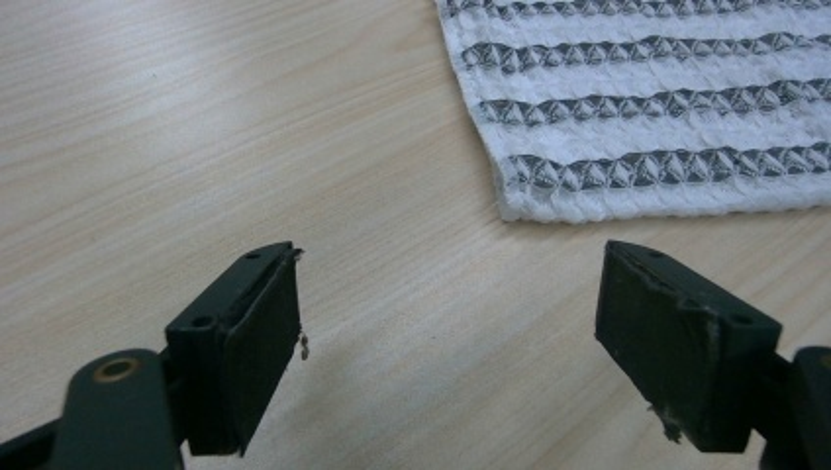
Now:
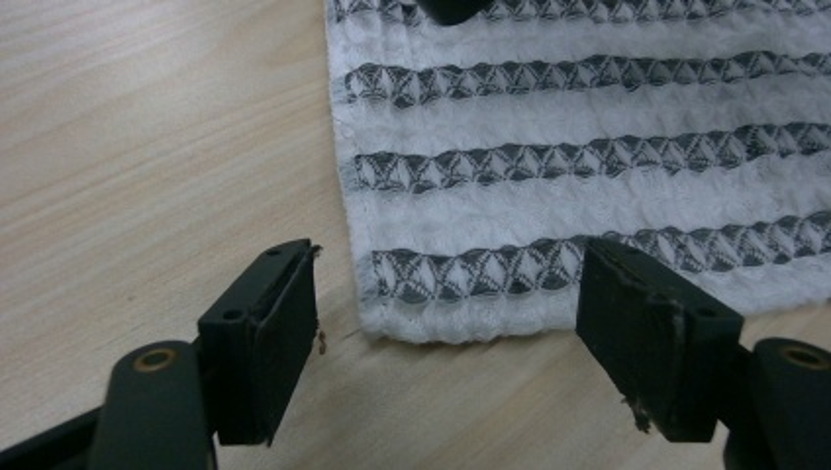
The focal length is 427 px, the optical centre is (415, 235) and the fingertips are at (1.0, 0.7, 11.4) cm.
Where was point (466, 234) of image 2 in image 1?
[570, 153]
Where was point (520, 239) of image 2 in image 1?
[612, 155]
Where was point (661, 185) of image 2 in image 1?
[714, 121]
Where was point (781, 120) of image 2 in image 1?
[804, 78]
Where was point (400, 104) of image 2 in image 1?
[505, 71]
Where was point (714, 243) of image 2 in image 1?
[763, 159]
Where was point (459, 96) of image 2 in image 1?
[549, 66]
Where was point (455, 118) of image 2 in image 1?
[548, 80]
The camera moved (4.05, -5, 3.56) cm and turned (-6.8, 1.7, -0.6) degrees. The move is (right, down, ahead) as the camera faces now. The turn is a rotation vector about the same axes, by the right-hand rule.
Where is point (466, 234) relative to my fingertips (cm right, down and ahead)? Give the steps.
Same point in image 1: (570, 153)
Lens distortion: small
Corrected for the turn = (570, 153) rotated by (6.8, -1.7, 0.6) degrees = (561, 102)
Disparity in y = 102 − 234 = -132 px
Pixels from centre = 102 − 235 = -133 px
Depth = (focal length × move down − pixels from centre × move ahead) ÷ disparity = (427 × (-5) − (-133) × 3.56) ÷ (-132) = (-2135 − (-473.48)) ÷ (-132) = -1661.52 ÷ (-132) = 12.6 cm
Right of the camera = (x − centre x) × depth ÷ focal length = (466 − 415) × 12.6 ÷ 427 = 1.5 cm
Down from the camera = (y − centre y) × depth ÷ focal length = (234 − 235) × 12.6 ÷ 427 = 0.0 cm
From the fingertips = (right, down, depth) − fingertips = (1.5, 0.0, 12.6) − (1.0, 0.7, 11.4) = (0.5, -0.7, 1.2) cm
Between the fingers? no
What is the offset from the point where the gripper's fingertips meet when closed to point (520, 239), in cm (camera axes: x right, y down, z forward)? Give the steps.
Same point in image 1: (612, 155)
Lens distortion: small
Corrected for the turn = (612, 155) rotated by (6.8, -1.7, 0.6) degrees = (603, 105)
Disparity in y = 105 − 239 = -134 px
Pixels from centre = 105 − 235 = -130 px
Depth = (focal length × move down − pixels from centre × move ahead) ÷ disparity = (427 × (-5) − (-130) × 3.56) ÷ (-134) = (-2135 − (-462.8)) ÷ (-134) = -1672.2 ÷ (-134) = 12.5 cm
Right of the camera = (x − centre x) × depth ÷ focal length = (520 − 415) × 12.5 ÷ 427 = 3.1 cm
Down from the camera = (y − centre y) × depth ÷ focal length = (239 − 235) × 12.5 ÷ 427 = 0.1 cm
From the fingertips = (right, down, depth) − fingertips = (3.1, 0.1, 12.5) − (1.0, 0.7, 11.4) = (2.1, -0.6, 1.1) cm
Between the fingers? maybe
